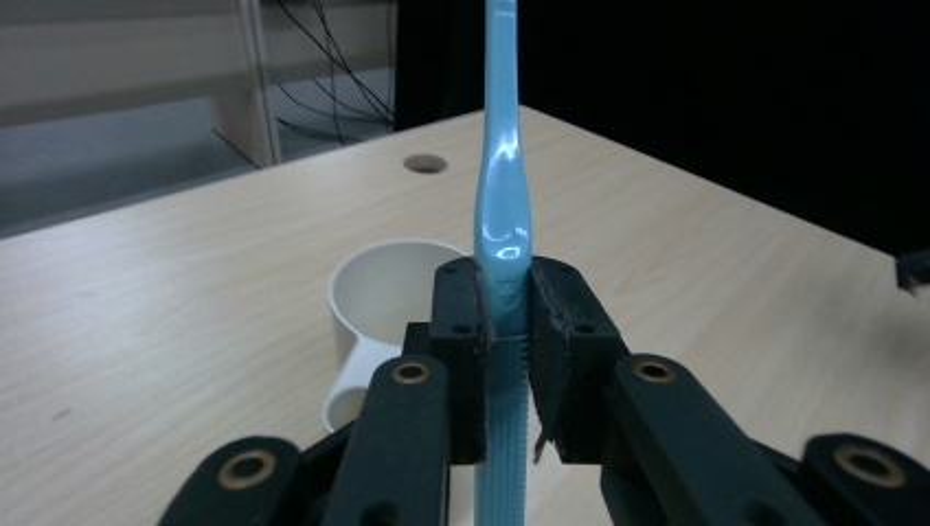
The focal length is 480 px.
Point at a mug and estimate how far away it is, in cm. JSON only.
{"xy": [389, 301], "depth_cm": 25.6}
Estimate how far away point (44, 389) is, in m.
0.263
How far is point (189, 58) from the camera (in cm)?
135.1
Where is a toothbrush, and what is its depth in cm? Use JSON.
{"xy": [503, 207], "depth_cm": 9.8}
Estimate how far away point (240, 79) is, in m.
1.476
